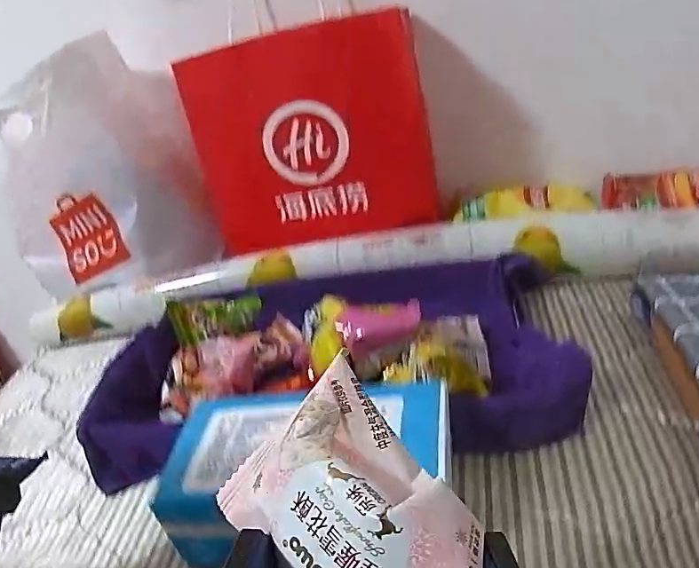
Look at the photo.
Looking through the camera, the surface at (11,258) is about 0.767m away.
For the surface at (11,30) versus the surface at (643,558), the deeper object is the surface at (11,30).
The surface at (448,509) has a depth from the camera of 0.104m.
